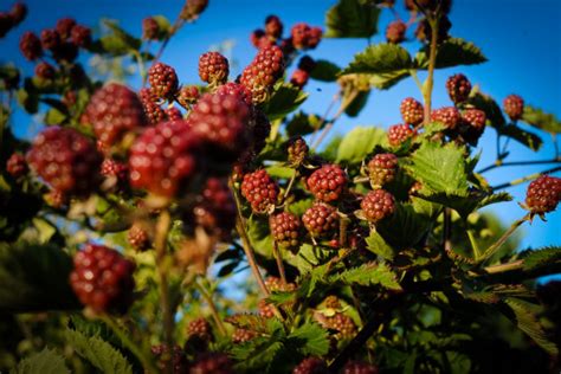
How distant is the raspberry located at (x=163, y=158) from the red berry located at (x=65, y=160), in centimeters?

2.8

How wide does the red berry located at (x=65, y=160) measure, in centimeters?

2.0

What is the distance between the camera and the red berry located at (x=65, y=160), in centimeters?

18.7

How far off is the raspberry located at (x=163, y=158) from whoever took this picture, in centimeters?

18.0

How wide is the raspberry located at (x=163, y=158), so I know how far to open the claw, in centimeters?

1.9

